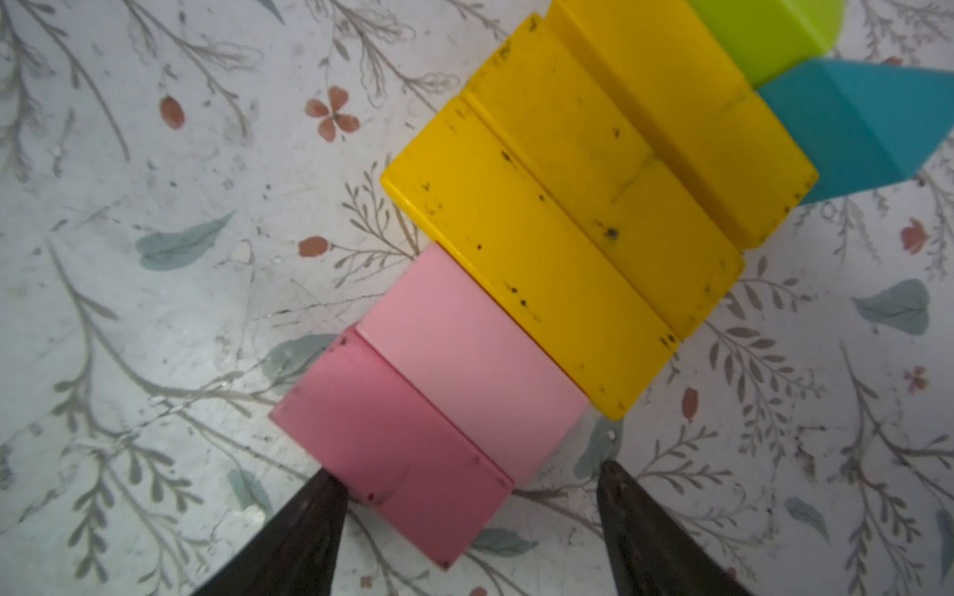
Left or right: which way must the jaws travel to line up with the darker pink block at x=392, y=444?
Left

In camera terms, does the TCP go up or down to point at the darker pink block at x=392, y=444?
Up

